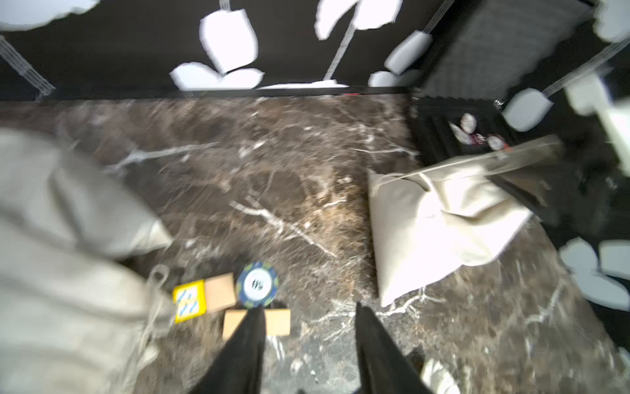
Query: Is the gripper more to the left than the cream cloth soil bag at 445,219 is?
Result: yep
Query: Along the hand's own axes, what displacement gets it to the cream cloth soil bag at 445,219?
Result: 18.4 cm to the right, 7.9 cm down, 18.8 cm forward
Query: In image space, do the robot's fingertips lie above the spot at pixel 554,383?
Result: yep
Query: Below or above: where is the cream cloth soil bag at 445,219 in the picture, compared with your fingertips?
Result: above
